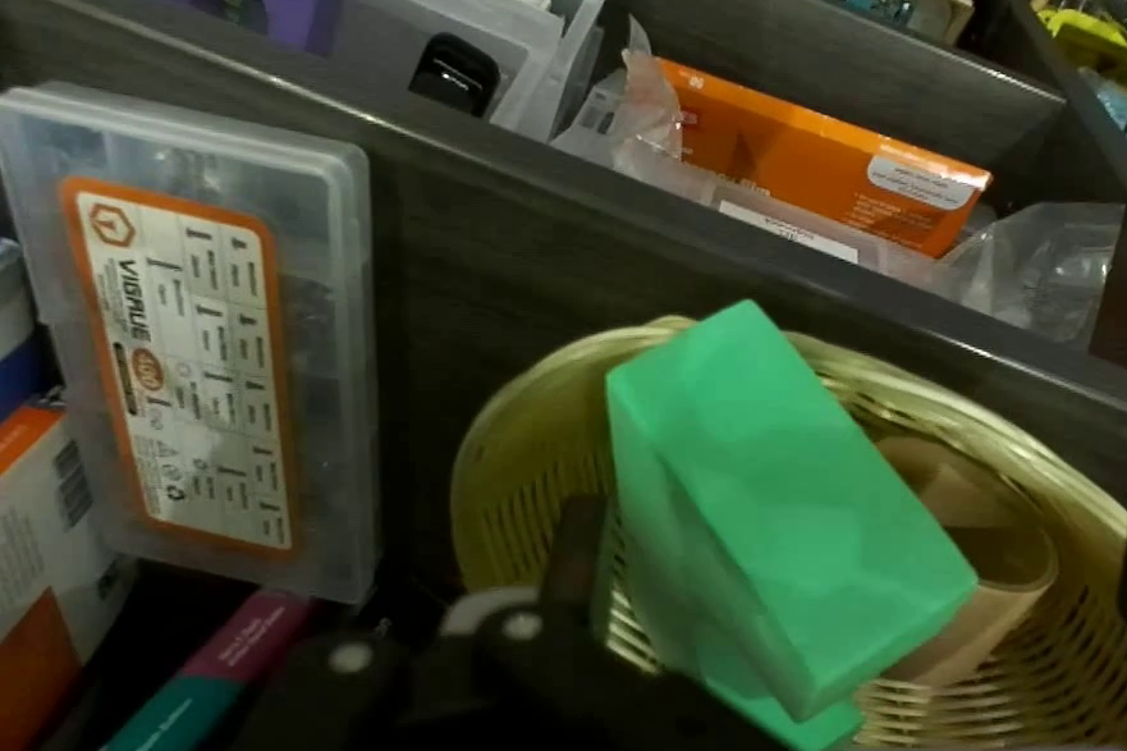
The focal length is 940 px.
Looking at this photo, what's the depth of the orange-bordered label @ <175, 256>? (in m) 0.272 m, roughly.
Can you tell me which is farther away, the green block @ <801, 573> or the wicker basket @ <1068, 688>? My answer is the wicker basket.
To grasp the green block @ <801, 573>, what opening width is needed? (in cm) Approximately 7.7 cm.
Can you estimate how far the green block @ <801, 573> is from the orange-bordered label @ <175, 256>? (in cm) roughly 21.3 cm
